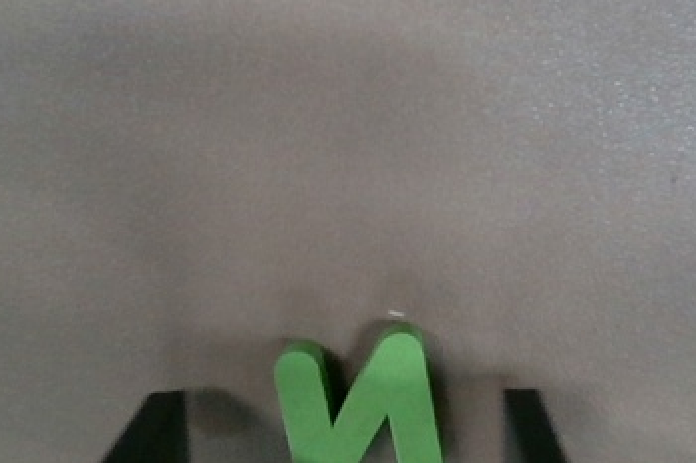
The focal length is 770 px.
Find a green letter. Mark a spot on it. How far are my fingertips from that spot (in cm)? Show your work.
Where the fingertips would meet: pixel (343, 422), depth ≈ 16.4 cm
Green letter: pixel (392, 386), depth ≈ 15.2 cm
Forward = object depth - fingertip depth = 15.2 - 16.4 = -1.2 cm
Right of the fingertips ≈ 1.1 cm
Down from the fingertips ≈ -1.2 cm
Distance = √(forward² + right² + down²) = √((-1.2)² + 1.1² + (-1.2)²) = 2.0 cm
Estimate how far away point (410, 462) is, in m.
0.153
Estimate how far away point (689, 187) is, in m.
0.156
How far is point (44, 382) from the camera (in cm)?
16.0
